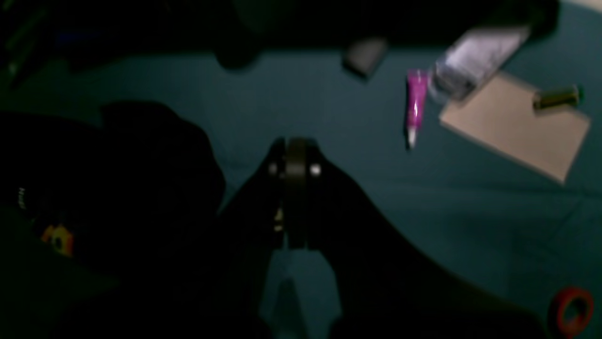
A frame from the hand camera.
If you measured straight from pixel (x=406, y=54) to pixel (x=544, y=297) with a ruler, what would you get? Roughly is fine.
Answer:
0.30 meters
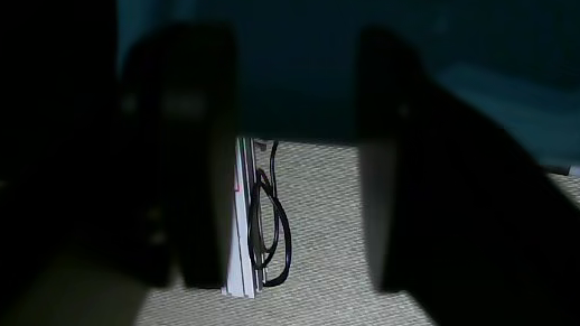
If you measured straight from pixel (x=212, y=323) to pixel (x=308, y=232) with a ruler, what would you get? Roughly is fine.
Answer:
0.28 meters
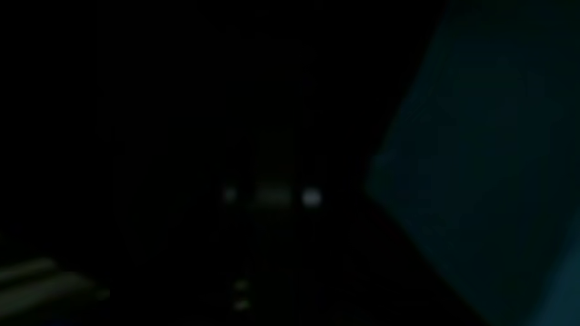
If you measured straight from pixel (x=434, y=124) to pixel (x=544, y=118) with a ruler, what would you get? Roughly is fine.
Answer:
0.03 meters
